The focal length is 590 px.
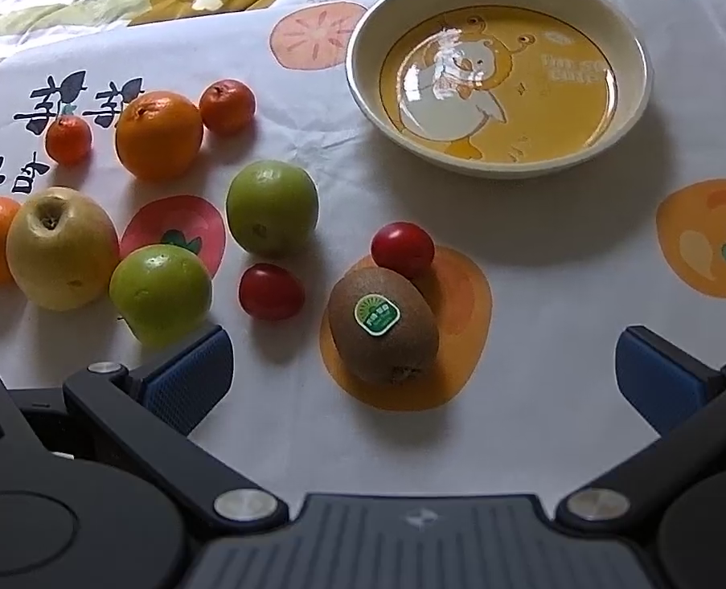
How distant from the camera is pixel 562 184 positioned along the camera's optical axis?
346mm

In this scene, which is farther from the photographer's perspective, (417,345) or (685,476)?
(417,345)

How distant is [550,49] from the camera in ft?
1.272

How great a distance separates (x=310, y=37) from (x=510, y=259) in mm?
242

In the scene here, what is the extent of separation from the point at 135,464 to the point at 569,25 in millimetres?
429

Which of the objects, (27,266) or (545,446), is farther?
(27,266)

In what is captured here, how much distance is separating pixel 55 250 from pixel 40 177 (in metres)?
0.137

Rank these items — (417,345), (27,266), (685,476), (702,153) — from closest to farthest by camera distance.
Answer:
(685,476), (417,345), (27,266), (702,153)

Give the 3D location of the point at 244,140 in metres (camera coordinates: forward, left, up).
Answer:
(0.393, 0.082, 0.103)

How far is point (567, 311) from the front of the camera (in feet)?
1.021

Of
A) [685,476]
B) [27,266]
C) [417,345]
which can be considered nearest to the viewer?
[685,476]

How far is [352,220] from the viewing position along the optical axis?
354 mm

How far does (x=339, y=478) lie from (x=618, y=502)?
24.1cm

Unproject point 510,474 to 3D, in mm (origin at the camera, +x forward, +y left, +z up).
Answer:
(279, -70, -90)

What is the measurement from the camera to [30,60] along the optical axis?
1.565ft

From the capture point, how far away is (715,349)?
0.287 meters

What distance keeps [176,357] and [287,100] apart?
332 millimetres

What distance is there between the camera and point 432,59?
15.64 inches

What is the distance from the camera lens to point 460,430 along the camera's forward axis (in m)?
0.292

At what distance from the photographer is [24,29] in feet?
2.766

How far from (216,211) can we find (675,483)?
342mm

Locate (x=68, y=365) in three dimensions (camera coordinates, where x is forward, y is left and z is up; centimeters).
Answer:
(33.4, 17.9, -4.9)

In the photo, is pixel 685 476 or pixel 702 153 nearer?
pixel 685 476
